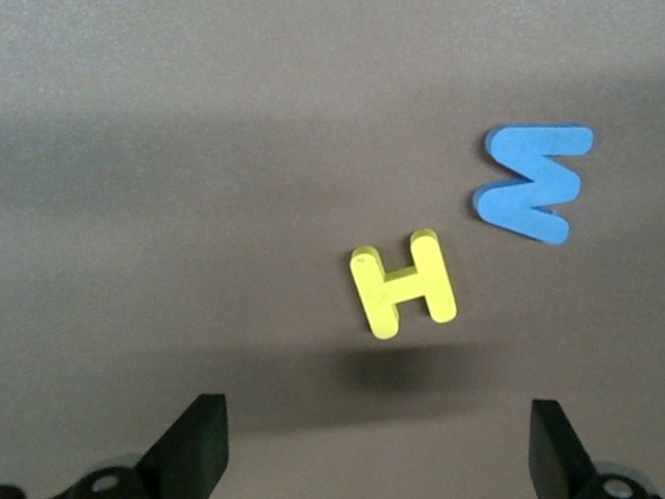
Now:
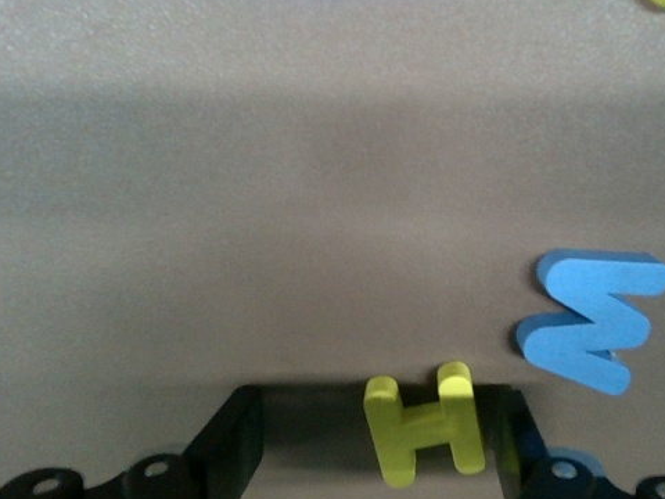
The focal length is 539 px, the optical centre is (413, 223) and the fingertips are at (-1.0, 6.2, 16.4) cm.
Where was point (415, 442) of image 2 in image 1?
[396, 297]
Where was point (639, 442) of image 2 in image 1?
[583, 289]
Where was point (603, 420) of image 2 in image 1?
[551, 272]
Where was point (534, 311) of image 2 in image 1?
[485, 180]
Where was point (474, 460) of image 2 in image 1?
[447, 308]
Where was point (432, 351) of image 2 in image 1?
[405, 221]
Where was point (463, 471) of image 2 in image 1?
[438, 321]
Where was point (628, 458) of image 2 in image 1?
[575, 303]
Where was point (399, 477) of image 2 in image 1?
[386, 327]
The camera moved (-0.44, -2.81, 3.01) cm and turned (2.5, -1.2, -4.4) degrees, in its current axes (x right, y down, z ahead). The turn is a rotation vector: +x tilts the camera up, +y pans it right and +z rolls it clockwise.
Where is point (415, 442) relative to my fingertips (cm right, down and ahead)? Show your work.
Match in image 1: (396, 297)
Lens distortion: small
Without the rotation = (396, 297) rotated by (-2.5, 1.2, 4.4) degrees = (401, 320)
Disparity in y = 320 − 442 = -122 px
Pixels from centre = 320 − 223 = 97 px
Depth = (focal length × move down − pixels from centre × move ahead) / disparity = (539 × (-2.81) − 97 × 3.01) / (-122) = (-1514.59 − 291.97) / (-122) = -1806.56 / (-122) = 14.8 cm
Right of the camera = (x − centre x) × depth / focal length = (415 − 413) × 14.8 / 539 = 0.1 cm
Down from the camera = (y − centre y) × depth / focal length = (442 − 223) × 14.8 / 539 = 6.0 cm
From the fingertips = (right, down, depth) − fingertips = (0.1, 6.0, 14.8) − (-1.0, 6.2, 16.4) = (1.1, -0.2, -1.6) cm
Between the fingers? yes
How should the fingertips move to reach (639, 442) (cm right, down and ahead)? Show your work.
Match in image 1: (583, 289)
Lens distortion: small
Without the rotation = (583, 289) rotated by (-2.5, 1.2, 4.4) degrees = (590, 327)
Disparity in y = 327 − 442 = -115 px
Pixels from centre = 327 − 223 = 104 px
Depth = (focal length × move down − pixels from centre × move ahead) / disparity = (539 × (-2.81) − 104 × 3.01) / (-115) = (-1514.59 − 313.04) / (-115) = -1827.63 / (-115) = 15.9 cm
Right of the camera = (x − centre x) × depth / focal length = (639 − 413) × 15.9 / 539 = 6.7 cm
Down from the camera = (y − centre y) × depth / focal length = (442 − 223) × 15.9 / 539 = 6.5 cm
From the fingertips = (right, down, depth) − fingertips = (6.7, 6.5, 15.9) − (-1.0, 6.2, 16.4) = (7.7, 0.3, -0.5) cm
Between the fingers? no
